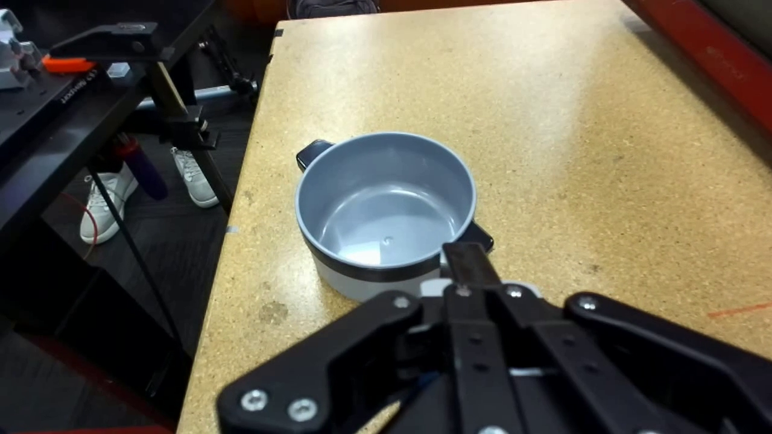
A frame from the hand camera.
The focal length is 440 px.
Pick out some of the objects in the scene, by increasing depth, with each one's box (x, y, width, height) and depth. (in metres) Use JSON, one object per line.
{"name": "gray pot", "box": [296, 132, 197, 168], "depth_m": 0.362}
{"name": "white object", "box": [107, 62, 23, 16], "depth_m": 0.380}
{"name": "white sneaker", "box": [171, 147, 48, 61], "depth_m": 1.323}
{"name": "white sneaker", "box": [80, 163, 58, 81], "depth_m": 1.340}

